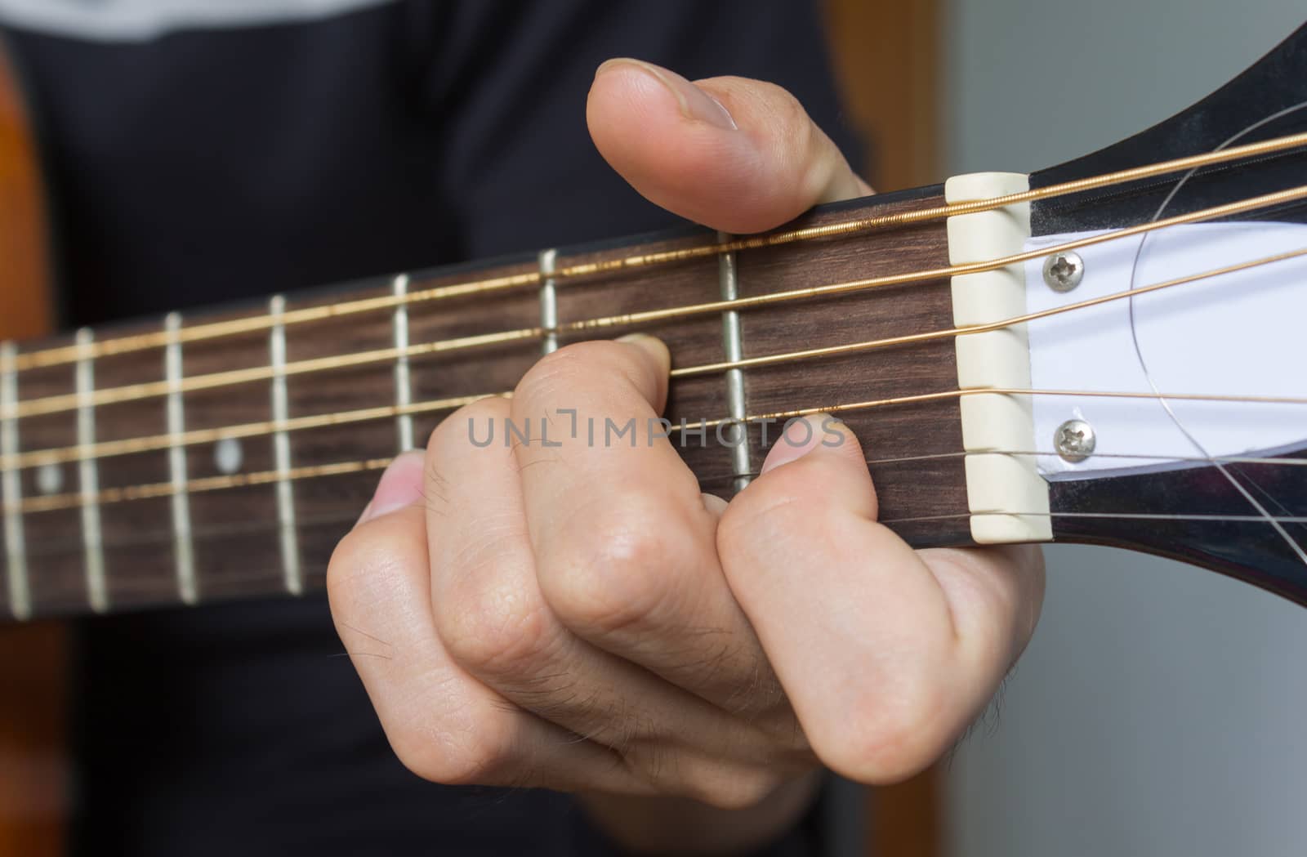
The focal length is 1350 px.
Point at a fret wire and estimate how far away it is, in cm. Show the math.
Location: (284, 453)
Edges: (274, 296), (292, 593)
Size in the image = sqrt((292 - 274)^2 + (593 - 296)^2) = 298 px
Real size ≈ 4.9 cm
Depth = focal length * real size / size in the image = 1350 * 4.9 / 298 = 22.2 cm
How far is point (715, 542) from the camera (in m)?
0.165
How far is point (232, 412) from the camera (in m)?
0.229
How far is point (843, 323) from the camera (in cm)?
17.3
